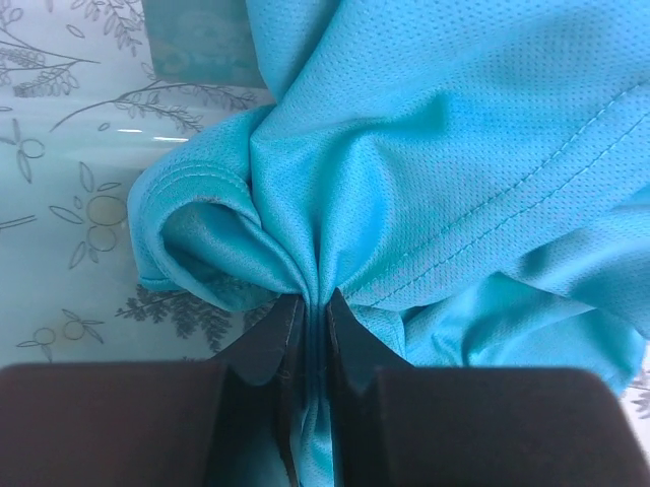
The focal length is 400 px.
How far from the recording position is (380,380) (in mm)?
38

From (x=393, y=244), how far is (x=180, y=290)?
8.0cm

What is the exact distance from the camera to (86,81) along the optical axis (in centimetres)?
13.5

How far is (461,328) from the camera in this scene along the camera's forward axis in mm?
154

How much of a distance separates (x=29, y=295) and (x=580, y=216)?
175 mm

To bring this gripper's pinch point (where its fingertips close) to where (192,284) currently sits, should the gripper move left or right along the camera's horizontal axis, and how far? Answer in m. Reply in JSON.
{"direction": "left", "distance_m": 0.038}

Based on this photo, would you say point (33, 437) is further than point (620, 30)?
No

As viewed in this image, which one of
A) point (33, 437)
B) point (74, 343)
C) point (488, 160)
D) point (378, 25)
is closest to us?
point (33, 437)

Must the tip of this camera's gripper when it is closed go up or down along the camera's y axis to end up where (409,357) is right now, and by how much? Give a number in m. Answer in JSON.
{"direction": "down", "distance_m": 0.024}

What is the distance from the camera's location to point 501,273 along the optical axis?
0.468ft

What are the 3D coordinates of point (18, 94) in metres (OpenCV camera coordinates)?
(-0.098, -0.050, 0.130)

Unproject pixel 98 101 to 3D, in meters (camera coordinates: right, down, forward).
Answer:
(-0.075, -0.050, 0.136)

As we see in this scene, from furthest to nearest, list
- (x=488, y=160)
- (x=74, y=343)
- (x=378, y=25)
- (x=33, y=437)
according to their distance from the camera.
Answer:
(x=74, y=343)
(x=488, y=160)
(x=378, y=25)
(x=33, y=437)

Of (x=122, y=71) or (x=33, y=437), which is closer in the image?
(x=33, y=437)

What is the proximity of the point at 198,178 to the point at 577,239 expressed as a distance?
0.119 m

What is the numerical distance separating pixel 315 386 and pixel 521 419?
9.6 centimetres

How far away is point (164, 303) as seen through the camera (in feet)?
0.479

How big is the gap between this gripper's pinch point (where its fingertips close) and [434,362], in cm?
5.5

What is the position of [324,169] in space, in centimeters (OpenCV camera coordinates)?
(0.2, -2.3, 11.9)

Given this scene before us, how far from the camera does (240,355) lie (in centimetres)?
8.1

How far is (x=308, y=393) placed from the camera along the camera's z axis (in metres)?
0.120

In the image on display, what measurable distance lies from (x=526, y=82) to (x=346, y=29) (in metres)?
0.053

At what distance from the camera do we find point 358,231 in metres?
0.122

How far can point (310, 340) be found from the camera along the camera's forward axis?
120 mm

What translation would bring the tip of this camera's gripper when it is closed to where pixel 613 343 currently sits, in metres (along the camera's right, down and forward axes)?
(0.118, 0.020, 0.005)

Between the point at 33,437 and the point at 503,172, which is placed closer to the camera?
the point at 33,437

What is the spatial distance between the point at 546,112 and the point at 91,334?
0.162 meters
